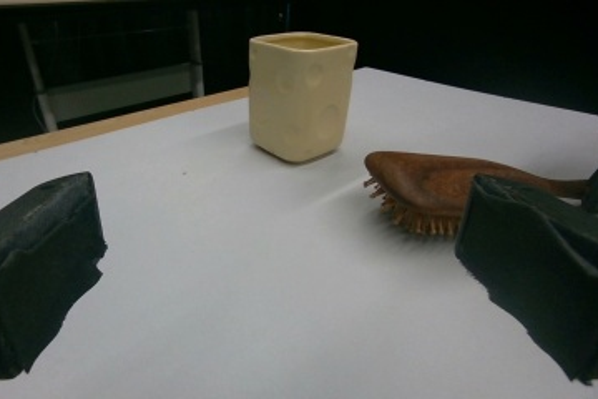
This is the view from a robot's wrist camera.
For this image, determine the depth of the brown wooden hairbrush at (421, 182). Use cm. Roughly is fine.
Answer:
26
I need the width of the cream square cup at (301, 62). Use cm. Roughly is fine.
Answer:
10
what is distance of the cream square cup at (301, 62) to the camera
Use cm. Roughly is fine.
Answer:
30
